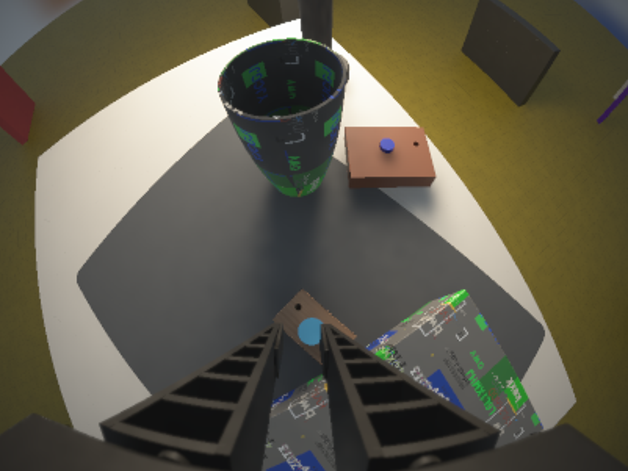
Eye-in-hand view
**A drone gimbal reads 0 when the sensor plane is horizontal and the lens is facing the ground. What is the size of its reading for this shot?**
19 deg.

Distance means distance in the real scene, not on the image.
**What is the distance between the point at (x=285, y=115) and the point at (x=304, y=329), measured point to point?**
21 centimetres.

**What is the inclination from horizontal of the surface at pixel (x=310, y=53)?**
89 deg.

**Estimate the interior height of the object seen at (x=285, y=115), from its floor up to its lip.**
15 centimetres.

